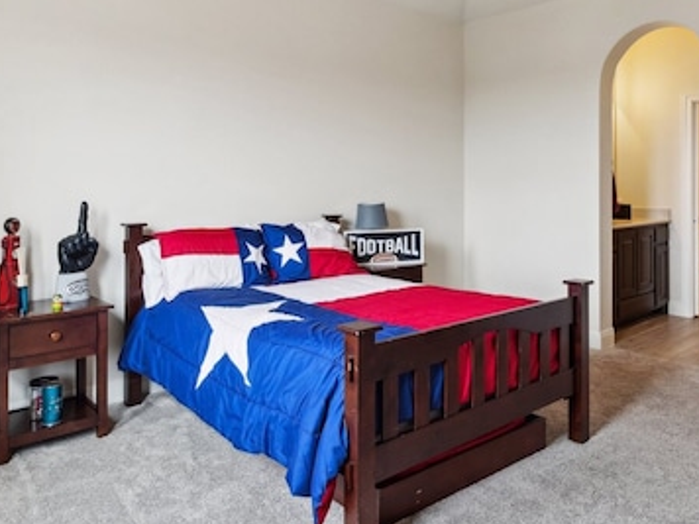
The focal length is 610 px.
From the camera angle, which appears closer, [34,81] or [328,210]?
[34,81]

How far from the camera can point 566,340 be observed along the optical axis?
2.75 meters

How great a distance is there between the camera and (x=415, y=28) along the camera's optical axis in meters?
4.74

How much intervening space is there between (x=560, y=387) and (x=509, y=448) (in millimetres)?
371

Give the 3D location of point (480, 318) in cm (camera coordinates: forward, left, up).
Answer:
(238, -51, -22)

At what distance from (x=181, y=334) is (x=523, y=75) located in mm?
3239

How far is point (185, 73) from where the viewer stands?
11.9ft

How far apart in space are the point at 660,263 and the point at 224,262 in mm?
3847

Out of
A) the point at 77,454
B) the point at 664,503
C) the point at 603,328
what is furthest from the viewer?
the point at 603,328

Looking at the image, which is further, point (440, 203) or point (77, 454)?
point (440, 203)

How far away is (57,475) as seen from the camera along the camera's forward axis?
109 inches

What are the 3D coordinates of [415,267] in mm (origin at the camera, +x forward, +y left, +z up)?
(4321, -474, -31)

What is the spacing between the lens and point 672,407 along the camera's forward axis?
126 inches

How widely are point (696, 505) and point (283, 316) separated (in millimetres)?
1751

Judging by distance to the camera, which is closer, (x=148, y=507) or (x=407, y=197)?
(x=148, y=507)

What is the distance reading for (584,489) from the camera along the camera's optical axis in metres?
2.41

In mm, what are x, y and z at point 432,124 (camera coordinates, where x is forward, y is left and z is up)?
(4937, -695, 1139)

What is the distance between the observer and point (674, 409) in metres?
3.18

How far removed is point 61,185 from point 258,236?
105 cm

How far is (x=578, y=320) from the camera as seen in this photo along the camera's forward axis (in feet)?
9.18

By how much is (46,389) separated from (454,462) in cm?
194

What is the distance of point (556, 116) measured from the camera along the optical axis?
4423 mm

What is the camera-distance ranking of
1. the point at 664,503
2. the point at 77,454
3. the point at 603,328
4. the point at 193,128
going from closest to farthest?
the point at 664,503 < the point at 77,454 < the point at 193,128 < the point at 603,328
